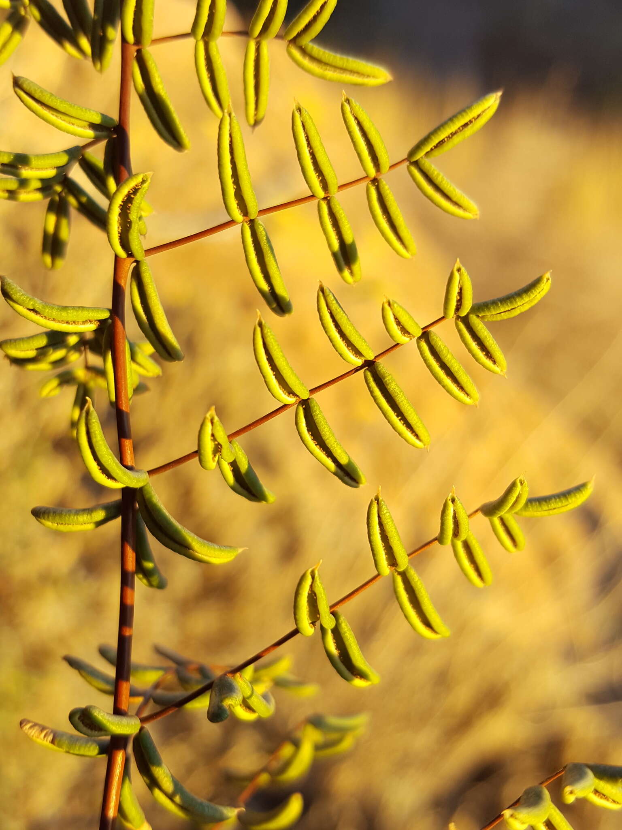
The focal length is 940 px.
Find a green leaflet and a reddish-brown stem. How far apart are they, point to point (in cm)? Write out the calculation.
Green leaflet: pixel (235, 171), depth ≈ 9.2 cm
Reddish-brown stem: pixel (284, 636), depth ≈ 10.1 cm
Offset across the image ≈ 4.8 cm
Depth offset = 10.1 − 9.2 = 0.9 cm
Total distance = √(offset across the image² + depth offset²) = √(4.8² + 0.9²) = 4.9 cm
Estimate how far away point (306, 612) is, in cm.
9.7
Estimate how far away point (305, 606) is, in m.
0.097
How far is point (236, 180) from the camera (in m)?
0.092
